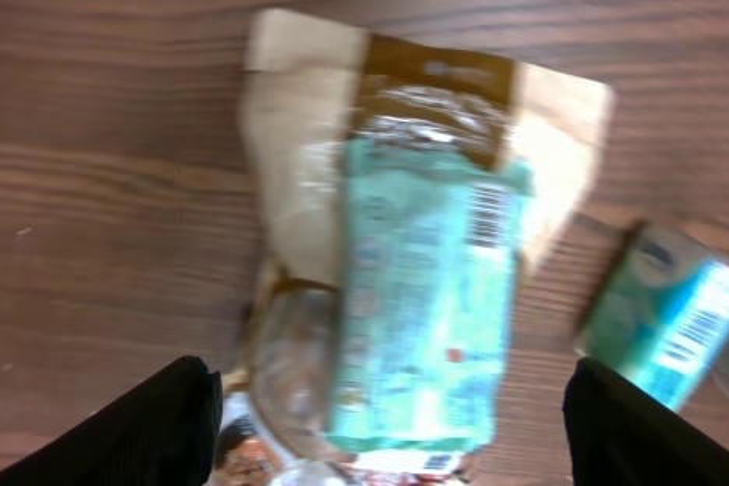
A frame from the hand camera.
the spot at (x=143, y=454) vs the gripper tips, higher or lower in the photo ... lower
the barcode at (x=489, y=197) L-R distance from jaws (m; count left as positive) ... -0.046
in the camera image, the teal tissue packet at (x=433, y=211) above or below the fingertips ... above
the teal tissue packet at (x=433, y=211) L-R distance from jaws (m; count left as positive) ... -0.023
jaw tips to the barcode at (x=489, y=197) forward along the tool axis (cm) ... 11.3
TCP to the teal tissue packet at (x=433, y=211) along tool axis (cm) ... 10.5
